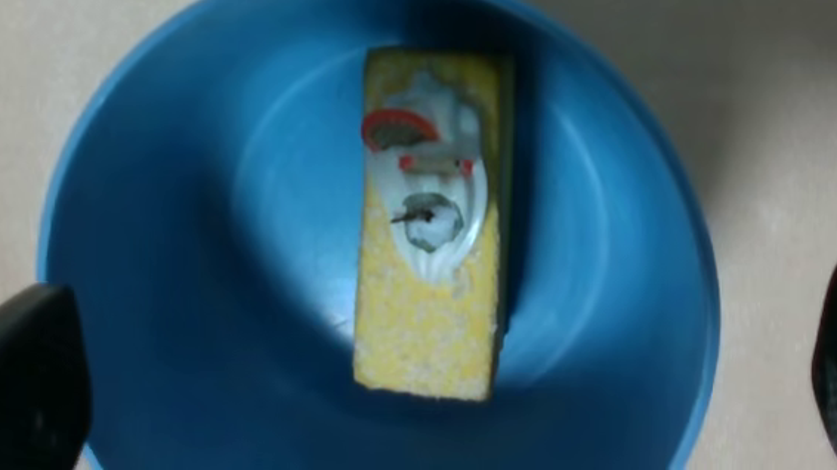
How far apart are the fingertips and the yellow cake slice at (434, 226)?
Approximately 3.6 cm.
